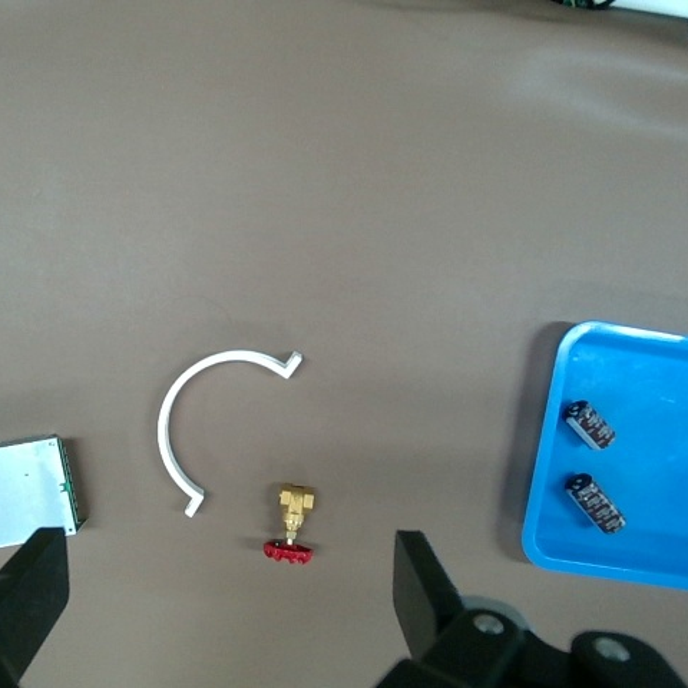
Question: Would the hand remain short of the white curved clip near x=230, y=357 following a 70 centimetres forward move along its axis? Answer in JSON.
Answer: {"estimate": false}

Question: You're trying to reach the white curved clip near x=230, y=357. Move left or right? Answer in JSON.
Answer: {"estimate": "left"}

